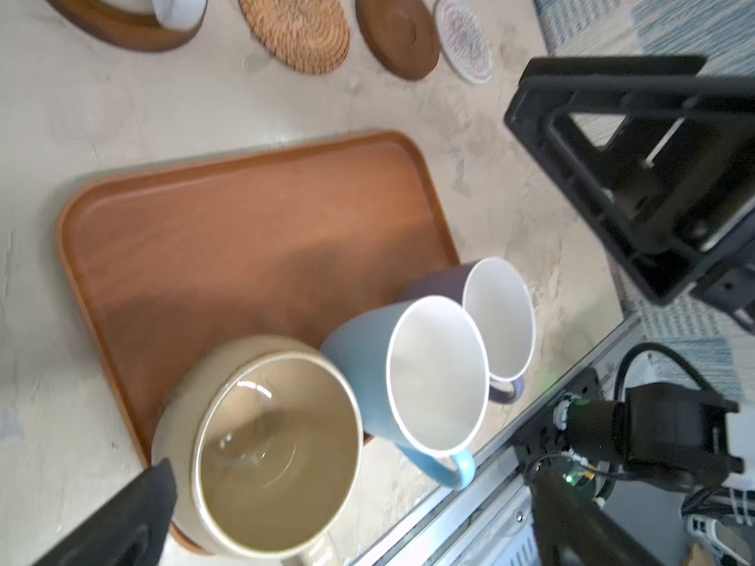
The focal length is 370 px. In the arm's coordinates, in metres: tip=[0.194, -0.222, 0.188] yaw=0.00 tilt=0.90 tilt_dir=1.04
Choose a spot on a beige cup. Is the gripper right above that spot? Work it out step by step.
Beige cup: pixel (257, 437)
Where the gripper would land: (199, 432)
Gap right in the picture ≈ 0.035 m
Gap up in the picture ≈ -0.004 m
Picture right, in the arm's axes = (cos(yaw), sin(yaw)) = (cos(0.00), sin(0.00)) = (1.000, 0.000)
Picture up, in the arm's axes = (-sin(yaw), cos(yaw)) = (0.000, 1.000)
Move = gap right × picture right + gap up × picture up = 0.035 × (1.000, 0.000) + (-0.004) × (0.000, 1.000) = (0.035, -0.004) m
New position = tip + move = (0.194, -0.222) + (0.035, -0.004) = (0.229, -0.226) m
Length of the move = √(0.035² + (-0.004)²) = 0.035 m
Lined up (within 0.02 m)? 0.035 ≥ 0.02, so no
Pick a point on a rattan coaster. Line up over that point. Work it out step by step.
Rattan coaster: pixel (290, 3)
Where the gripper would land: (199, 432)
Gap right in the picture ≈ 0.036 m
Gap up in the picture ≈ 0.328 m
Picture right, in the arm's axes = (cos(yaw), sin(yaw)) = (cos(0.00), sin(0.00)) = (1.000, 0.000)
Picture up, in the arm's axes = (-sin(yaw), cos(yaw)) = (0.000, 1.000)
Move = gap right × picture right + gap up × picture up = 0.036 × (1.000, 0.000) + 0.328 × (0.000, 1.000) = (0.036, 0.328) m
New position = tip + move = (0.194, -0.222) + (0.036, 0.328) = (0.230, 0.106) m
Length of the move = √(0.036² + 0.328²) = 0.330 m
Lined up to begin with (within 0.02 m)? 0.330 ≥ 0.02, so no
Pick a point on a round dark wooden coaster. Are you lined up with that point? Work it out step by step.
Round dark wooden coaster: pixel (396, 21)
Where the gripper would land: (199, 432)
Gap right in the picture ≈ 0.154 m
Gap up in the picture ≈ 0.378 m
Picture right, in the arm's axes = (cos(yaw), sin(yaw)) = (cos(0.00), sin(0.00)) = (1.000, 0.000)
Picture up, in the arm's axes = (-sin(yaw), cos(yaw)) = (0.000, 1.000)
Move = gap right × picture right + gap up × picture up = 0.154 × (1.000, 0.000) + 0.378 × (0.000, 1.000) = (0.154, 0.378) m
New position = tip + move = (0.194, -0.222) + (0.154, 0.378) = (0.348, 0.156) m
Length of the move = √(0.154² + 0.378²) = 0.408 m
Lined up (within 0.02 m)? 0.408 ≥ 0.02, so no
